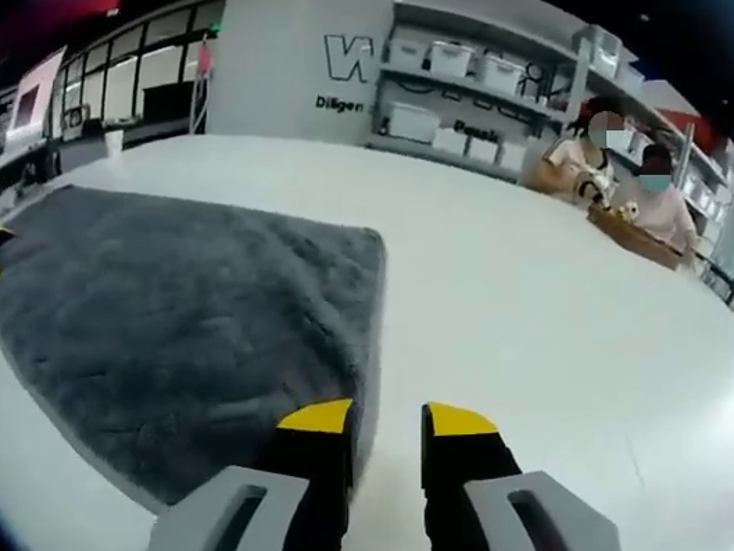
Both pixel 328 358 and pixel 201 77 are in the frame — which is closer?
pixel 328 358

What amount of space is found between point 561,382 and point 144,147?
1212mm

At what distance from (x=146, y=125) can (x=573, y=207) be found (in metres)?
3.141

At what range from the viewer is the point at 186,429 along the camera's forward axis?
0.116m

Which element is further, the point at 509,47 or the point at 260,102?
the point at 260,102

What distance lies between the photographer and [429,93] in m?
2.227

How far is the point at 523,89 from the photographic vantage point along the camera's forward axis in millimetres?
2040

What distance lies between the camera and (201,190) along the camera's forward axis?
0.403 meters

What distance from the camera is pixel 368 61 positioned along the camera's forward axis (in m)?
2.142

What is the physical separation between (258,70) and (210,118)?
709 mm

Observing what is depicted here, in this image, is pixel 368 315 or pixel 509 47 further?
pixel 509 47

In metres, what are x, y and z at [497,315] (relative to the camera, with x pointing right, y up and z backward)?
(0.119, -0.037, -0.248)

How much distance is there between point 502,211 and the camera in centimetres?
57.6

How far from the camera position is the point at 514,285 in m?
0.303

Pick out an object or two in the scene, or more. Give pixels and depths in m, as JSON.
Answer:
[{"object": "white table", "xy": [572, 328], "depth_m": 0.246}, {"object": "towel", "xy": [183, 328], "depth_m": 0.171}]

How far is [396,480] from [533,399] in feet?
0.375

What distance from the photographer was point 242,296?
0.691ft

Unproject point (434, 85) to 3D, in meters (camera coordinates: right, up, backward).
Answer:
(0.592, 1.701, -2.180)
